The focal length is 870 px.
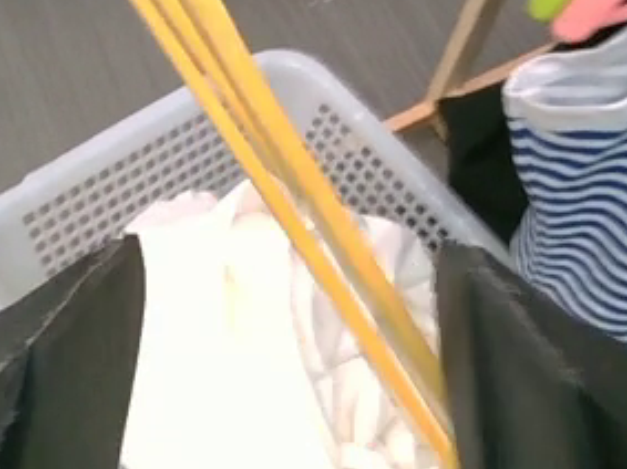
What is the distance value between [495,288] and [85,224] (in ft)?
1.497

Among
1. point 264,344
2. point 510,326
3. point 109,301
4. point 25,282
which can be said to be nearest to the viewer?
point 510,326

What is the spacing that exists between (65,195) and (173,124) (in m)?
0.080

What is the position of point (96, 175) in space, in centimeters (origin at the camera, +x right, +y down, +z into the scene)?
(-13.1, -3.6, 52.2)

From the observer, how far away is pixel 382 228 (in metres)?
0.526

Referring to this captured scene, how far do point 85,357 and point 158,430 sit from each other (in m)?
0.372

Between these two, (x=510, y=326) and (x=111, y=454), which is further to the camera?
(x=111, y=454)

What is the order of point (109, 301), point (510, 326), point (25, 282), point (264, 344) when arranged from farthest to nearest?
point (25, 282)
point (264, 344)
point (109, 301)
point (510, 326)

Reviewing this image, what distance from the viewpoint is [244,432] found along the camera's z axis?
1.515ft

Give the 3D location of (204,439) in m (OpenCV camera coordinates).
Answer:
(-0.057, 0.107, 0.466)

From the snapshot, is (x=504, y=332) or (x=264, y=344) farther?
(x=264, y=344)

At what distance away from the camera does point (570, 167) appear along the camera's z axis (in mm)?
309

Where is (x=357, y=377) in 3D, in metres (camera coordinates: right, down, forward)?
(0.024, 0.078, 0.486)

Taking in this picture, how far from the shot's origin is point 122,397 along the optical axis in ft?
0.445

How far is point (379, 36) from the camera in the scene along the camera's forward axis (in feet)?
2.378

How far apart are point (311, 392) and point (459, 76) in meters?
0.291

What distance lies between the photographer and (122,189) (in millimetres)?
544

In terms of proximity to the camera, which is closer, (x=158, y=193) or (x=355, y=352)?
(x=355, y=352)

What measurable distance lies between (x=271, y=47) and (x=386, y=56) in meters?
0.097

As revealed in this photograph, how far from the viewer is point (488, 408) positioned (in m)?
0.115

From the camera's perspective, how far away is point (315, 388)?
45.7 cm

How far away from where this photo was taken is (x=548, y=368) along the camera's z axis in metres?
0.090

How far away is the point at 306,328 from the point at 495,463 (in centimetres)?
34.0
